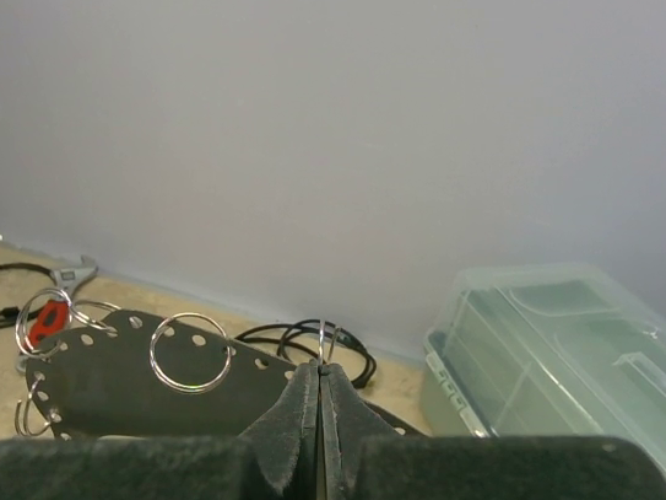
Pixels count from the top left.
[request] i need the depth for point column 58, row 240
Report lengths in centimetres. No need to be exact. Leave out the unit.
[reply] 87
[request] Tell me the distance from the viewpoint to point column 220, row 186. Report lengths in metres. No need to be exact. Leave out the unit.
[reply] 0.75
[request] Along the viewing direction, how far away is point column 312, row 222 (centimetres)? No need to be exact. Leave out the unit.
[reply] 73
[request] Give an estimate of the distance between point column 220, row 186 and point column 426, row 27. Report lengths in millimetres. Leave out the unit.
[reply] 341
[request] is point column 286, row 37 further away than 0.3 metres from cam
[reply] Yes
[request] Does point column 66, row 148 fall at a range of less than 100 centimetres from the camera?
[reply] Yes
